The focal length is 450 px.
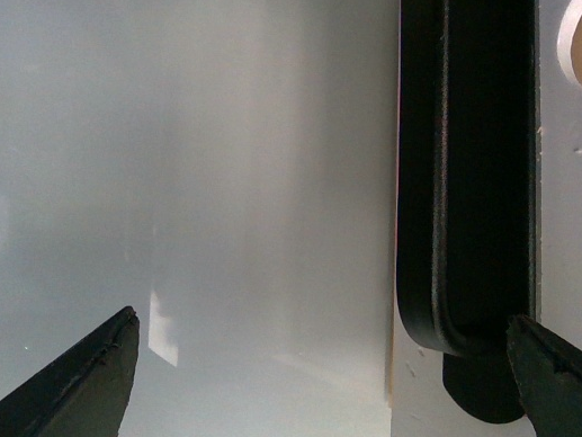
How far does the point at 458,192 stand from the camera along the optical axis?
0.114 meters

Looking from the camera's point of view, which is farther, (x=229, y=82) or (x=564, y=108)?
(x=229, y=82)

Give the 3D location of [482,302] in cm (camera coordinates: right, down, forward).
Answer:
(5.0, 2.2, 11.7)

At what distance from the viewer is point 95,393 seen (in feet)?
0.257

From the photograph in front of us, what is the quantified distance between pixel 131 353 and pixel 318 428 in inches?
8.87

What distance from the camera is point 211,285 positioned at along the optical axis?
248 millimetres

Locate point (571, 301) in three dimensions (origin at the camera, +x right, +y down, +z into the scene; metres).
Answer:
(0.071, 0.021, 0.112)

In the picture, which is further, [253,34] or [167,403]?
[253,34]

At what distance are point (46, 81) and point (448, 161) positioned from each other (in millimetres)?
186

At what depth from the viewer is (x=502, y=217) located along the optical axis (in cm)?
12.1

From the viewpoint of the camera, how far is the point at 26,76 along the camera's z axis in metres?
0.202

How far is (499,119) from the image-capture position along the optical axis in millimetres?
122

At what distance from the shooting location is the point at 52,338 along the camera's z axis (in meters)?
0.203

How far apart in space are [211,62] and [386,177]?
5.79 inches

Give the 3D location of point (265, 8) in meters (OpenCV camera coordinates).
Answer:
(-0.016, -0.127, 0.272)

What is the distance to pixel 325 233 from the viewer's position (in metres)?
0.293

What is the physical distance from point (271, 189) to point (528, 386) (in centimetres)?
19.6

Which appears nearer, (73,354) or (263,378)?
(73,354)

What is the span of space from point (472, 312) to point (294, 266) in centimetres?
16.9

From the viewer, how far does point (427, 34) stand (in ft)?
0.379

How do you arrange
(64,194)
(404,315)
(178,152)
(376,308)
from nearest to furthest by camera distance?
(404,315)
(64,194)
(178,152)
(376,308)

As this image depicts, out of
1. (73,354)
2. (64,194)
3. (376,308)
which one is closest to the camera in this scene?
(73,354)

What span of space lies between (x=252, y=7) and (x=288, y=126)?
7.3 centimetres
